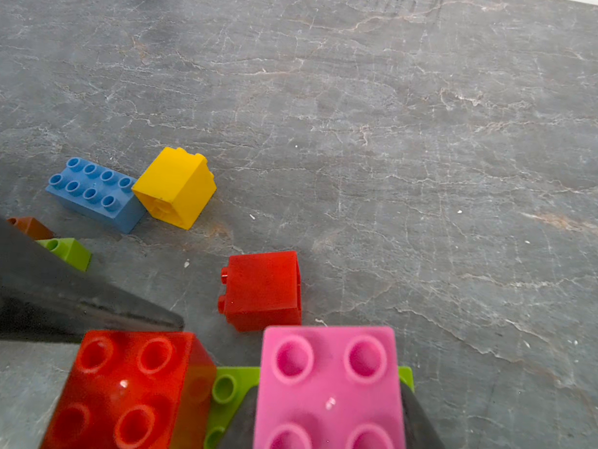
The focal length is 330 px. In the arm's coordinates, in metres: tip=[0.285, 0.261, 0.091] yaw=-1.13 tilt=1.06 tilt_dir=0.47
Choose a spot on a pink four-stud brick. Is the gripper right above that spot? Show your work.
Pink four-stud brick: pixel (328, 415)
Where the gripper would land: (329, 401)
Offset right in the image ≈ 0.002 m
Offset up in the image ≈ -0.005 m
Image right, in the arm's axes = (cos(yaw), sin(yaw)) = (cos(-1.13), sin(-1.13)) = (0.427, -0.904)
Image up, in the arm's axes = (-sin(yaw), cos(yaw)) = (0.904, 0.427)
Move = offset right * image right + offset up * image up = 0.002 * (0.427, -0.904) + (-0.005) * (0.904, 0.427) = (-0.004, -0.004) m
Target = tip + move = (0.285, 0.261) + (-0.004, -0.004) = (0.281, 0.257) m
Distance to move = sqrt((-0.004)^2 + (-0.004)^2) = 0.006 m
Lined up (within 0.02 m)? 0.006 < 0.02, so yes
